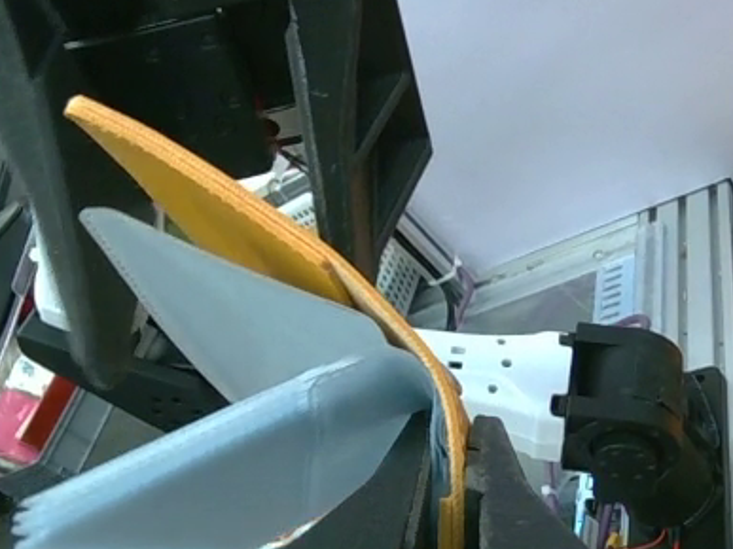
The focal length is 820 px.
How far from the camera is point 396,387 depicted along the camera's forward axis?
0.135m

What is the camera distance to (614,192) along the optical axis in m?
0.740

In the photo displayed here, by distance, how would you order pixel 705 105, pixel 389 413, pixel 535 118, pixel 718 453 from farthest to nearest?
pixel 535 118, pixel 705 105, pixel 718 453, pixel 389 413

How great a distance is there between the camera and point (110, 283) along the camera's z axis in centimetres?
20.9

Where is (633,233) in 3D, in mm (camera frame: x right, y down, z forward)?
(249, -38, 735)

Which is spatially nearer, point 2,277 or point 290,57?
point 290,57

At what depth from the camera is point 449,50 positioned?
26.87 inches

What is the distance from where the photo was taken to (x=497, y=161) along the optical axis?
29.59 inches

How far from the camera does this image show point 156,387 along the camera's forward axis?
1.578 ft

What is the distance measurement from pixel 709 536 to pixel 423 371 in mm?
428

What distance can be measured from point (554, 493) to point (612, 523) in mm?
60

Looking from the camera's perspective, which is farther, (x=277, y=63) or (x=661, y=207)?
(x=661, y=207)

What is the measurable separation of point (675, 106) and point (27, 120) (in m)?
0.575

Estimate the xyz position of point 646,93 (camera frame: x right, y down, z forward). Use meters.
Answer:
(0.233, -0.151, 0.659)

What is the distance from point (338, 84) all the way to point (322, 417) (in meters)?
0.089

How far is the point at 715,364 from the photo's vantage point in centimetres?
57.4

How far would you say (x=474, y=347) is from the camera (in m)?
0.472

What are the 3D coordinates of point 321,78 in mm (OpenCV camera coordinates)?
(-9, -44, 191)

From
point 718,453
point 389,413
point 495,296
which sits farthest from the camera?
point 495,296

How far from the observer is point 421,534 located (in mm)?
89

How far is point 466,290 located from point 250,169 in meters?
0.618

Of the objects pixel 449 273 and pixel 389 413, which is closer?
pixel 389 413

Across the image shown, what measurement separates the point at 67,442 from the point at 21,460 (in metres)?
0.175
